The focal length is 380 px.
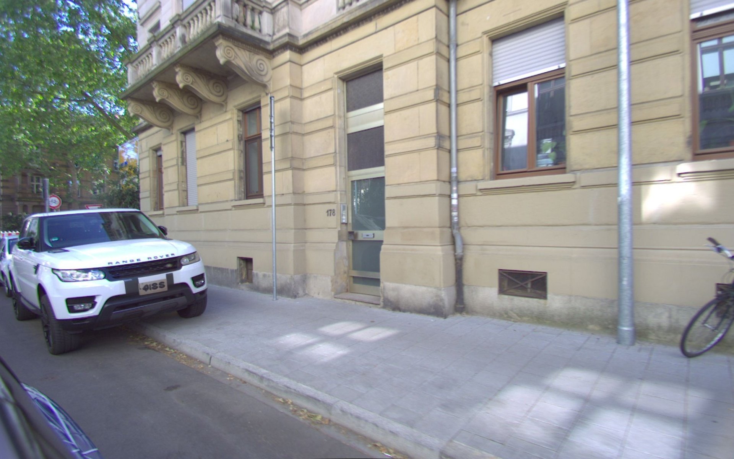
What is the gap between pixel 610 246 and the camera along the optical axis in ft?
14.7

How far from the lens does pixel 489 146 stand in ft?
18.1

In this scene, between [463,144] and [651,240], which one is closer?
[651,240]

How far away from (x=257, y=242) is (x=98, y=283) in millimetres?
3601

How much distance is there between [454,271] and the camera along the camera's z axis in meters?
5.49

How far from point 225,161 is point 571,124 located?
23.2 feet

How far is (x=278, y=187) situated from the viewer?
24.6 ft

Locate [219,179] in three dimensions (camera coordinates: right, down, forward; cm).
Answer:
(-335, -111, 901)

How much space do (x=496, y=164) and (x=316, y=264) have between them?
3.54 meters

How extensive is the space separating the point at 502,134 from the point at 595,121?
1264 millimetres

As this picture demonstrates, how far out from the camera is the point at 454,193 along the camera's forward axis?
18.7 ft

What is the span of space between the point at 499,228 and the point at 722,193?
2323 mm

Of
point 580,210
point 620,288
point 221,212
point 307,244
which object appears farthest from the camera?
point 221,212

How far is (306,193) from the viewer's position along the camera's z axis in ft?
24.5

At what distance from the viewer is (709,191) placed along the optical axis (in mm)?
3958

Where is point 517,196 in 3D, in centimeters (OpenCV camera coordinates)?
(214, -42, 523)

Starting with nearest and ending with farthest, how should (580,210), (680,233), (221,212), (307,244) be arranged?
(680,233) < (580,210) < (307,244) < (221,212)

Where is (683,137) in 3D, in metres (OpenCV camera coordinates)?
(3.41, -0.93, 4.03)

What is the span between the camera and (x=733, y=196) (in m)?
3.81

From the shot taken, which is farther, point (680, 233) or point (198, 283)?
point (198, 283)

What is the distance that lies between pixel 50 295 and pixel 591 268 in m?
6.34

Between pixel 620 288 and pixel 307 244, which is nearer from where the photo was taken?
pixel 620 288

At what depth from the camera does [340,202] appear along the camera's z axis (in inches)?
274
